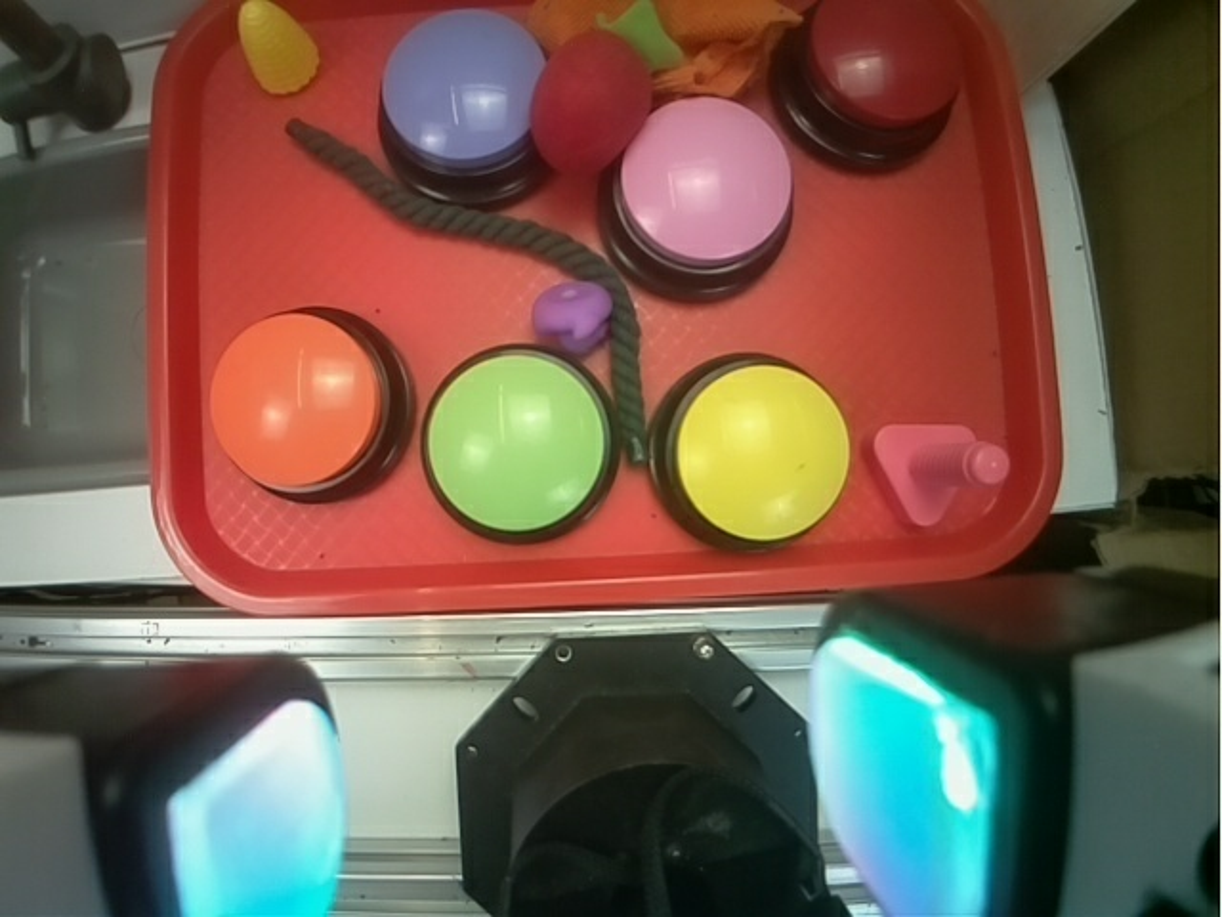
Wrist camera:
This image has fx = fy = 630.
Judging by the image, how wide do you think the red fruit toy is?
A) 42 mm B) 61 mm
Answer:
A) 42 mm
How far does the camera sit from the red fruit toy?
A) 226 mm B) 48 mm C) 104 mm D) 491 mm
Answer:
A) 226 mm
